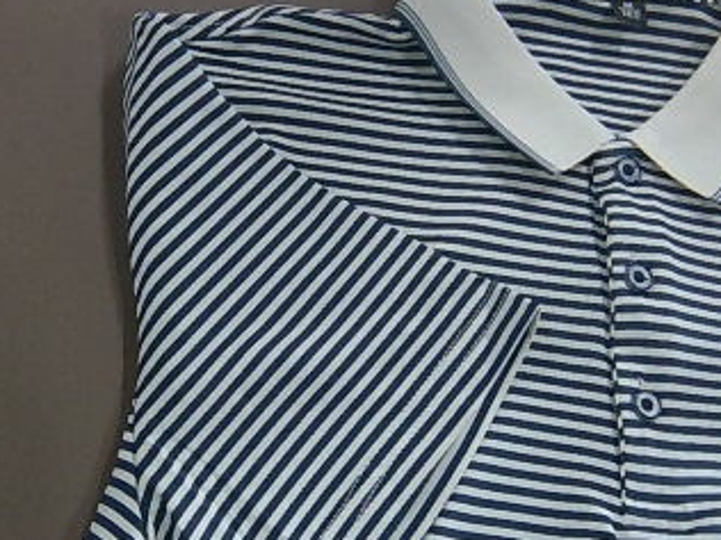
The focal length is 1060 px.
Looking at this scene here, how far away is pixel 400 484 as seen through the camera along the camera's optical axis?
1.193 feet

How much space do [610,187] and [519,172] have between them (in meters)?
0.036

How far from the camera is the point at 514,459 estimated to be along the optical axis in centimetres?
37.8

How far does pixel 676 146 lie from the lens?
1.481ft

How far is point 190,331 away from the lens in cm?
37.3

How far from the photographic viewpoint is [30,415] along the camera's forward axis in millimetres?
351

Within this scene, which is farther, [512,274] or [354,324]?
[512,274]

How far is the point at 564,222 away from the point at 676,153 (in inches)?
2.33

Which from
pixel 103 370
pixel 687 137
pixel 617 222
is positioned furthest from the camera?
pixel 687 137

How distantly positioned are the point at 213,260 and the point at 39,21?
0.401ft

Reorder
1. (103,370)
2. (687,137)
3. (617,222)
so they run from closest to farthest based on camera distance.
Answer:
1. (103,370)
2. (617,222)
3. (687,137)

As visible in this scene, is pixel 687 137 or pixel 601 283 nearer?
pixel 601 283

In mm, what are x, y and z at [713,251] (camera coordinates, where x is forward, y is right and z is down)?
(439, 140, -7)

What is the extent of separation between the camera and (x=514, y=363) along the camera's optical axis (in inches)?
15.53

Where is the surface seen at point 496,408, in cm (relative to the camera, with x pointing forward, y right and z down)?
(38.3, 4.9, 5.0)

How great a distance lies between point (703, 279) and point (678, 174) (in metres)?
0.045

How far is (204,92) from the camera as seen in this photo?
0.413 m

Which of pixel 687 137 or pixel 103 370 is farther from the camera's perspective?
pixel 687 137

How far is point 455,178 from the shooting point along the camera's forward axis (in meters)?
0.429

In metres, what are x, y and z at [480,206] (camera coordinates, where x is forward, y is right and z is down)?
(0.424, 0.046, -0.024)

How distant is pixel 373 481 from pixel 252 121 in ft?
0.487

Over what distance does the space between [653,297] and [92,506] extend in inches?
8.79

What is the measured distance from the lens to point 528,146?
0.431m
